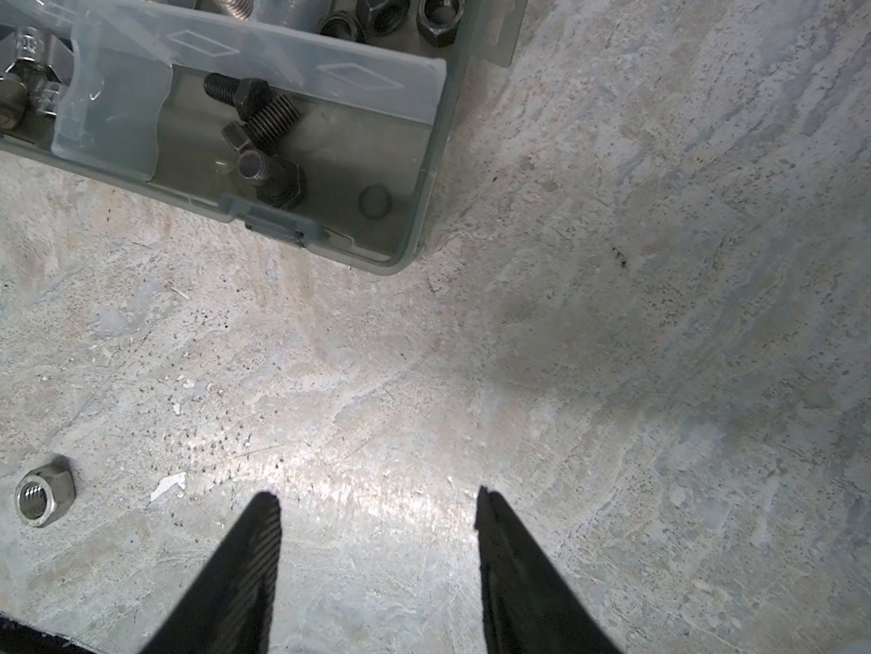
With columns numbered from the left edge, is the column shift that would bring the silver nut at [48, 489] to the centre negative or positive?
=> Positive
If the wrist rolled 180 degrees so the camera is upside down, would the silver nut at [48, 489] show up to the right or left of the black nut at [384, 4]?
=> Right
